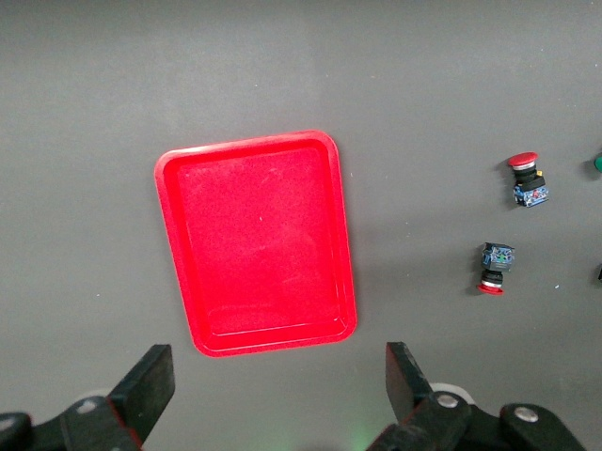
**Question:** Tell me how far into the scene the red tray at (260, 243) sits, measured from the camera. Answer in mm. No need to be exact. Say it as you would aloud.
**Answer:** five hundred seventy millimetres

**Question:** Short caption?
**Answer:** Red tray and small parts on grey surface

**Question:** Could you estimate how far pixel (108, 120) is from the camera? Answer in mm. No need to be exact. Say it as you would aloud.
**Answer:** five hundred twenty-five millimetres

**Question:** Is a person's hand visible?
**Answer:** No, none visible

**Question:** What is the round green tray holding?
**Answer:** The tray is actually red and rectangular, and it is empty.

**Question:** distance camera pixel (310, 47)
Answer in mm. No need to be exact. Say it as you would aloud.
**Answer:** five hundred eight millimetres

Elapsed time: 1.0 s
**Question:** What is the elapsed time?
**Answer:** 1.0 s

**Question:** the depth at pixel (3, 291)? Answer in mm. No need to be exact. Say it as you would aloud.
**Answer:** five hundred eighty-two millimetres

